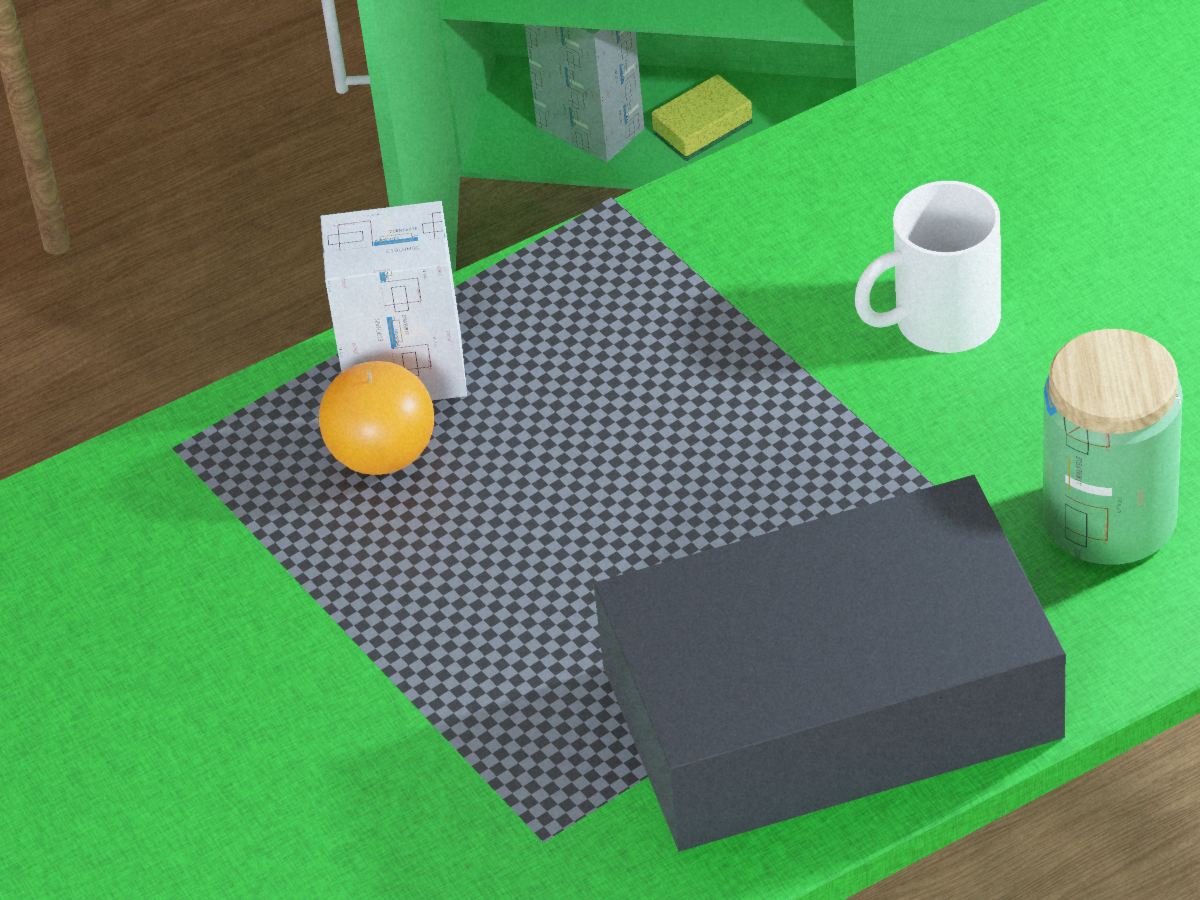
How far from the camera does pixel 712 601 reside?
2.617m

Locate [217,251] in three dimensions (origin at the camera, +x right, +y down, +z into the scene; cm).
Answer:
(-39.3, -20.4, 425.9)

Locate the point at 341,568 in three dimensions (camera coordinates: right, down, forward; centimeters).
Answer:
(-17.3, 7.9, 277.3)

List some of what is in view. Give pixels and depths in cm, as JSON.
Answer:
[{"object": "mug", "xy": [941, 268], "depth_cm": 280.4}]

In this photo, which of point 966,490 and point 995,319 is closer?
point 966,490

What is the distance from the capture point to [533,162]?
4302 mm

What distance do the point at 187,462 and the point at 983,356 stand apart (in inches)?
21.77

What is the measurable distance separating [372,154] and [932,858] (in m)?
1.085

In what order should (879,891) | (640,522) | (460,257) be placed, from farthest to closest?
(460,257) → (879,891) → (640,522)

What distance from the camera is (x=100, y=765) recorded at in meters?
2.675

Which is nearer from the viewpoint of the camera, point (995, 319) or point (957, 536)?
point (957, 536)

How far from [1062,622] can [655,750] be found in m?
0.304

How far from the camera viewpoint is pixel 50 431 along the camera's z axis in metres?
4.105

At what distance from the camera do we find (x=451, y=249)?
4176mm

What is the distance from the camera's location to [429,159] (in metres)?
3.993

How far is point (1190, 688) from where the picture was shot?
8.697 feet

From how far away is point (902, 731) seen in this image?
8.445 ft

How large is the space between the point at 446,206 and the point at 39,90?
1.832 feet
